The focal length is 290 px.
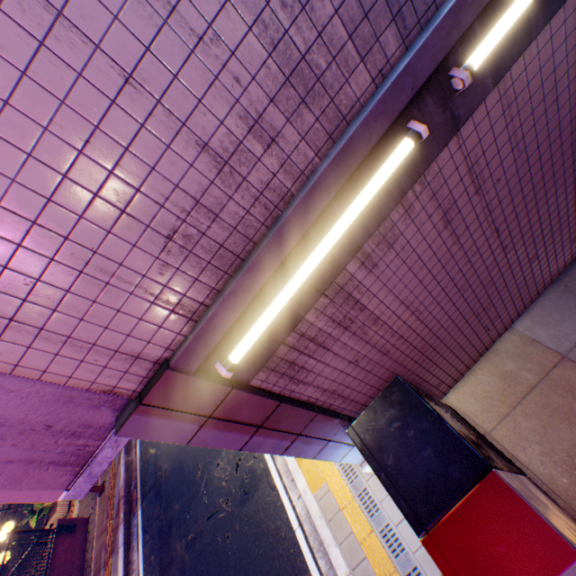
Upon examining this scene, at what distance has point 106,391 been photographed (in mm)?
1995

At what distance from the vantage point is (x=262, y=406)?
2625 millimetres

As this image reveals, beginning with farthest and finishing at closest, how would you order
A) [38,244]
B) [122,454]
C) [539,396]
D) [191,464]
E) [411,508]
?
1. [122,454]
2. [191,464]
3. [539,396]
4. [411,508]
5. [38,244]

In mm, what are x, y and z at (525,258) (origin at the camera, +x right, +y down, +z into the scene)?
(3051, -376, 3705)

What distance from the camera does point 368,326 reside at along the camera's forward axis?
294 cm

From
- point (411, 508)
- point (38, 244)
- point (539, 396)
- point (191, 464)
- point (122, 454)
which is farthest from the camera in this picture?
point (122, 454)

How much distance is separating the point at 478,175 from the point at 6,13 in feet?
10.3

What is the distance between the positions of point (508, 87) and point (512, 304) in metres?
3.05

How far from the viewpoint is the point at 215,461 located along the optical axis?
7742mm

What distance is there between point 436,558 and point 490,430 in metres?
2.42

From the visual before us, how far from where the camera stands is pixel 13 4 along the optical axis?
1073 millimetres

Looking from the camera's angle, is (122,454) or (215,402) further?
(122,454)

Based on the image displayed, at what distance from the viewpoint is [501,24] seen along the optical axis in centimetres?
190

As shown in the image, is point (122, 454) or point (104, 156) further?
point (122, 454)

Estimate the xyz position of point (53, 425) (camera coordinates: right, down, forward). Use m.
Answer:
(-1.62, 0.95, 1.99)

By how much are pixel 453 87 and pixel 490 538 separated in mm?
3379

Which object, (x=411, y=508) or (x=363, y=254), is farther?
(x=411, y=508)

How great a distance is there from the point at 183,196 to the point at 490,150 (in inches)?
103

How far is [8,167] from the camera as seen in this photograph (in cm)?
127

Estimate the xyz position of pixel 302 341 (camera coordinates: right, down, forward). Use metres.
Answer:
(0.14, 0.49, 2.62)

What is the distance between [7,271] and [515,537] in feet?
12.2

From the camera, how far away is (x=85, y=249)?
1544 millimetres

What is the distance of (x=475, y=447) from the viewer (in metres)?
2.64
